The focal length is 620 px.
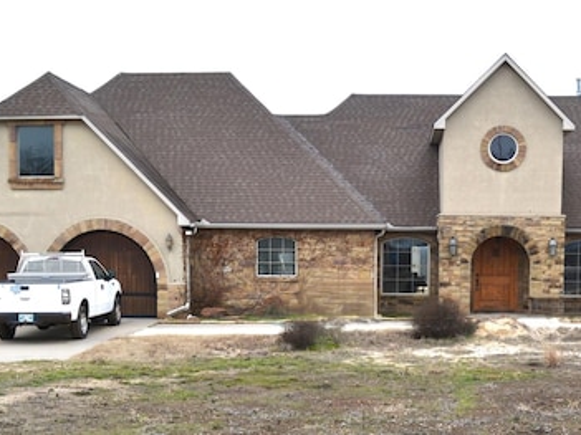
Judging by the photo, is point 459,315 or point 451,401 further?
point 459,315

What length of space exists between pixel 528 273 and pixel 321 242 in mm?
6181

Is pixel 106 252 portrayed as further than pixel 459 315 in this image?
Yes

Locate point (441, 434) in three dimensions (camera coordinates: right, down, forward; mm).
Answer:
(1645, 2368, 6583)

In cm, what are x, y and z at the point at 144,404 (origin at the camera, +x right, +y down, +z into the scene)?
(-185, 241, 820)

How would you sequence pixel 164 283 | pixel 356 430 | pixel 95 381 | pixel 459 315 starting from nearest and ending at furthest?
pixel 356 430
pixel 95 381
pixel 459 315
pixel 164 283

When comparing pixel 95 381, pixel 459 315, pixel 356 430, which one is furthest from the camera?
pixel 459 315

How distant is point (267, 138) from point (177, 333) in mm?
7515

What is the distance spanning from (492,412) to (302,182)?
11.7m

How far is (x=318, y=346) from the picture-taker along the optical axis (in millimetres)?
12388

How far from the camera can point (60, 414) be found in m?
7.79

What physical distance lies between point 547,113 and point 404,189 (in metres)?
4.87

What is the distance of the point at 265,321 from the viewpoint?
52.9 ft

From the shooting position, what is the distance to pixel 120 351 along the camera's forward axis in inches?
488

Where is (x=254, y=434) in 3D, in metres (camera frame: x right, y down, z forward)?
(-0.38, 2.37, 6.81)

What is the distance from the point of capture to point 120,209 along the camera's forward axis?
56.2 feet

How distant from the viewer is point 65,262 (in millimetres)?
14809

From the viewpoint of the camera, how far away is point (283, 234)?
17.7 metres

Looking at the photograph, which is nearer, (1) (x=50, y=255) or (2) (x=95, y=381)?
(2) (x=95, y=381)

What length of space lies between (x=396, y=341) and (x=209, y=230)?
7118 mm

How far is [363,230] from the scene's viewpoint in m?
17.3

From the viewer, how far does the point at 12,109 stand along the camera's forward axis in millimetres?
17439

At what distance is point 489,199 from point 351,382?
9762 millimetres
